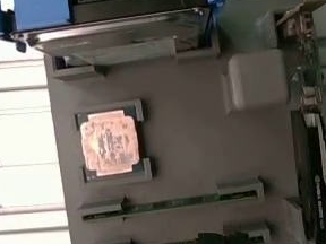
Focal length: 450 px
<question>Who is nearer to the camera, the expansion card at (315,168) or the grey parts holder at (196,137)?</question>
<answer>expansion card</answer>
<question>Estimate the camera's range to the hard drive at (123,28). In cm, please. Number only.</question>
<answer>22.4</answer>
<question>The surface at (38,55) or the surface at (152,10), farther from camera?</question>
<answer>surface at (38,55)</answer>
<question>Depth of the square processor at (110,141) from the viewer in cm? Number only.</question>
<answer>35.3</answer>
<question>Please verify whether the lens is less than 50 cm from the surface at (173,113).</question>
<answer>Yep.</answer>
